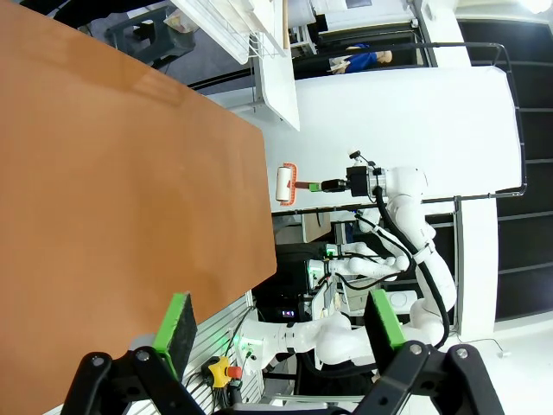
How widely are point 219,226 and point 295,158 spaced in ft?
4.009

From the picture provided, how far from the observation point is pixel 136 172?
54.6cm

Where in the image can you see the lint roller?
[283, 185]

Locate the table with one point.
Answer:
(113, 191)

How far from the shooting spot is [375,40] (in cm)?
282.3

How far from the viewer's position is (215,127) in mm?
871

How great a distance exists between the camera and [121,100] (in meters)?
0.511

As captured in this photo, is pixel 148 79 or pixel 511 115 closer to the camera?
pixel 148 79

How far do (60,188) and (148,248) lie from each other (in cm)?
22.1

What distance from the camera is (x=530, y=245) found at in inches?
109.30

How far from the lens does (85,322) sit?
39.3 centimetres

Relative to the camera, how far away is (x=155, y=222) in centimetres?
59.3

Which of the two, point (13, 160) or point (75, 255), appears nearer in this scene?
point (13, 160)

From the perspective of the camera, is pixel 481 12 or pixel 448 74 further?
pixel 481 12

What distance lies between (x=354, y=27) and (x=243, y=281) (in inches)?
122.73

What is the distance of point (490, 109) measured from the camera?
1598 millimetres

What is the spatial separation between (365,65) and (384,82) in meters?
0.864

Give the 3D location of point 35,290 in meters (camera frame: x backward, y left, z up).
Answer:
(-0.319, 0.318, -0.104)

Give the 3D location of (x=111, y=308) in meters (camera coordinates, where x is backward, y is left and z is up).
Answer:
(-0.452, 0.271, -0.158)
